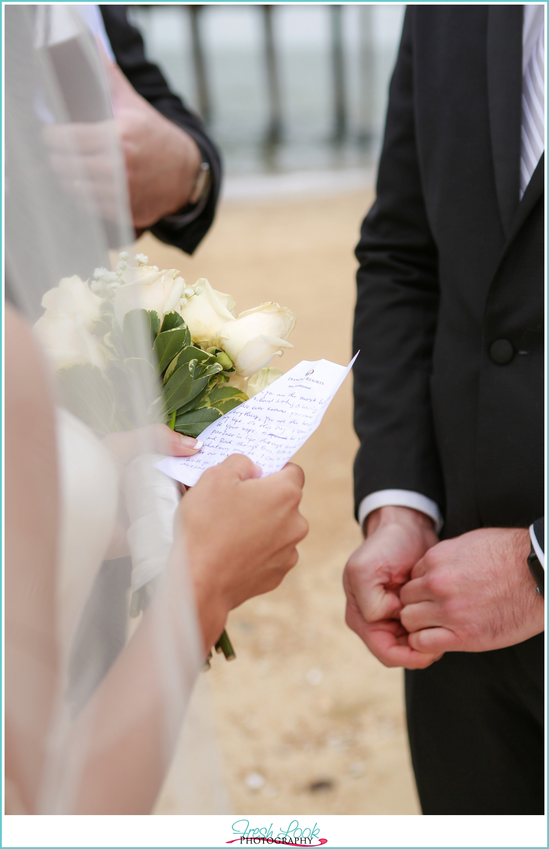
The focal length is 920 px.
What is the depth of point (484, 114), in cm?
98.7
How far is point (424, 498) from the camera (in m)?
1.111
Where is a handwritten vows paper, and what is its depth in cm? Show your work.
Pixel: (266, 422)
Edges: (174, 478), (356, 356)
Size in the image = √((356 - 174)² + (478 - 356)²) = 219 px
Real size ≈ 19.1 cm
Distance = focal length × real size / size in the image = 920 × 19.1 / 219 = 80.2 cm
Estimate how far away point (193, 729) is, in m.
0.739
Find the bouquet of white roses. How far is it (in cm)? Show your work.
Pixel: (156, 365)
Edges: (142, 256), (217, 647)
Size in the image = √((217 - 142)² + (647 - 256)²) = 398 px
Real size ≈ 34.0 cm
Distance = focal length × real size / size in the image = 920 × 34.0 / 398 = 78.6 cm
